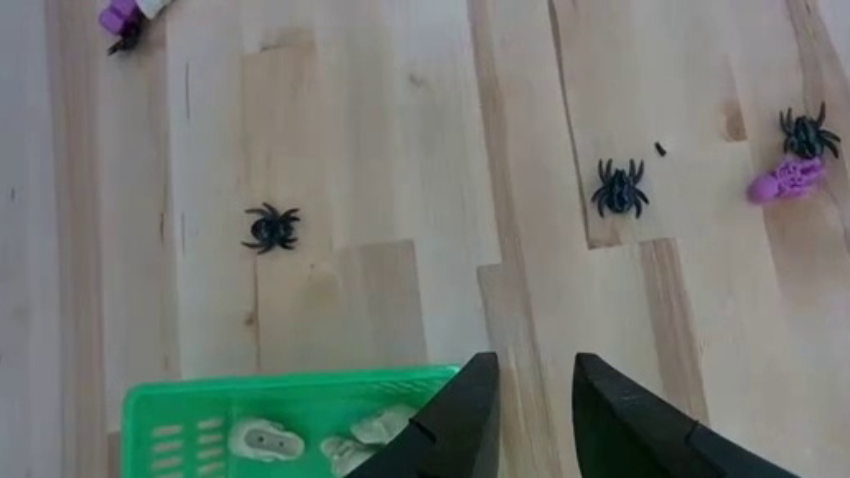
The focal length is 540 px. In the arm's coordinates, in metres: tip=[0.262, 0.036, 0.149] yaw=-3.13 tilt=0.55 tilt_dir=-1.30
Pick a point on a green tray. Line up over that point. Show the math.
Green tray: at (182, 414)
Where the gripper would land: (564, 384)
Error right in the picture: about -0.172 m
Error up in the picture: about -0.014 m
Picture right, in the arm's axes = (cos(yaw), sin(yaw)) = (cos(-3.13), sin(-3.13)) = (-1.000, -0.012)
Picture up, in the arm's axes = (-sin(yaw), cos(yaw)) = (0.012, -1.000)
Move = error right * picture right + error up * picture up = -0.172 * (-1.000, -0.012) + (-0.014) * (0.012, -1.000) = (0.172, 0.016) m
New position = tip + move = (0.262, 0.036) + (0.172, 0.016) = (0.434, 0.052) m
Length of the move = sqrt(0.172^2 + 0.016^2) = 0.173 m
Lined up already (within 0.02 m)? 0.173 >= 0.02, so no
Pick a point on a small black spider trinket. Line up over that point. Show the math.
Small black spider trinket: at (274, 224)
Where the gripper would land: (564, 384)
Error right in the picture: about -0.152 m
Error up in the picture: about 0.083 m
Picture right, in the arm's axes = (cos(yaw), sin(yaw)) = (cos(-3.13), sin(-3.13)) = (-1.000, -0.012)
Picture up, in the arm's axes = (-sin(yaw), cos(yaw)) = (0.012, -1.000)
Move = error right * picture right + error up * picture up = -0.152 * (-1.000, -0.012) + 0.083 * (0.012, -1.000) = (0.153, -0.081) m
New position = tip + move = (0.262, 0.036) + (0.153, -0.081) = (0.415, -0.045) m
Length of the move = sqrt(0.153^2 + (-0.081)^2) = 0.173 m
Lined up already (within 0.02 m)? 0.173 >= 0.02, so no
